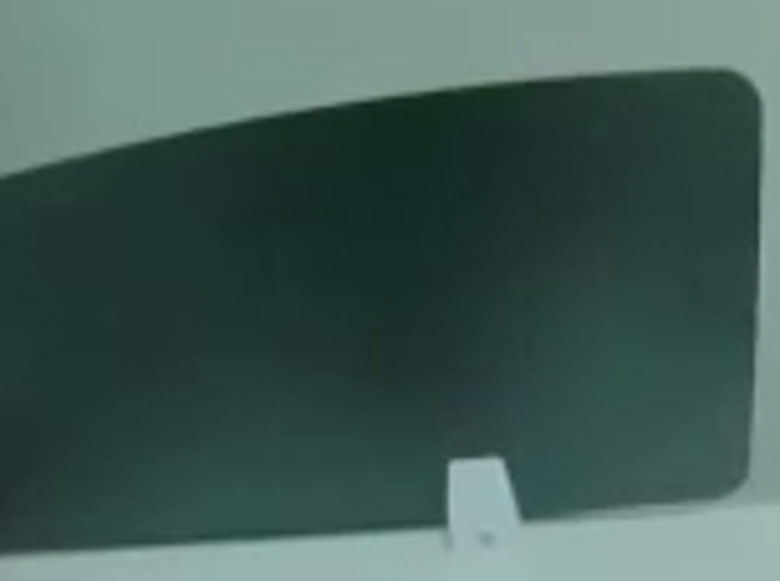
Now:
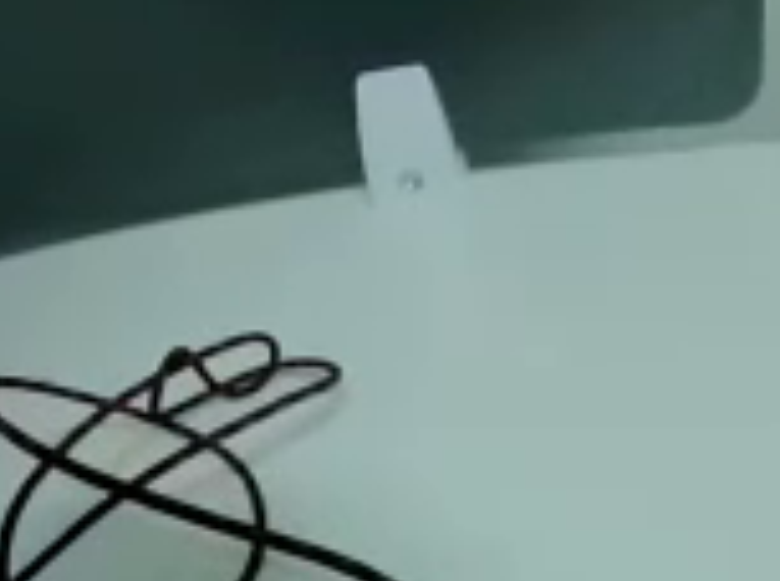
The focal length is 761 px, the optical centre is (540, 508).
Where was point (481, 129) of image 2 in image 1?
[534, 498]
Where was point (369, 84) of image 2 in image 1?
[457, 468]
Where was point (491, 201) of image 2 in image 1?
[540, 548]
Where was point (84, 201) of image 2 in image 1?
[195, 516]
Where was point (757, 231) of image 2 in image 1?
out of view
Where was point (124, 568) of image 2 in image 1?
out of view
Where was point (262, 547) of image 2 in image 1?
out of view
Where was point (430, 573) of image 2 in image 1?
out of view
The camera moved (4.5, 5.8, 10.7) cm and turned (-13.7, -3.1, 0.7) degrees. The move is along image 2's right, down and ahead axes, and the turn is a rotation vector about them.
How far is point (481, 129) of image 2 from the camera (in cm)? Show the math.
In image 1: (534, 498)
Lens distortion: too large to triangulate
Estimated depth ≈ 31.8 cm
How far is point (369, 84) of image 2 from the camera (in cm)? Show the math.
In image 1: (457, 468)
Lens distortion: too large to triangulate
Estimated depth ≈ 30.0 cm
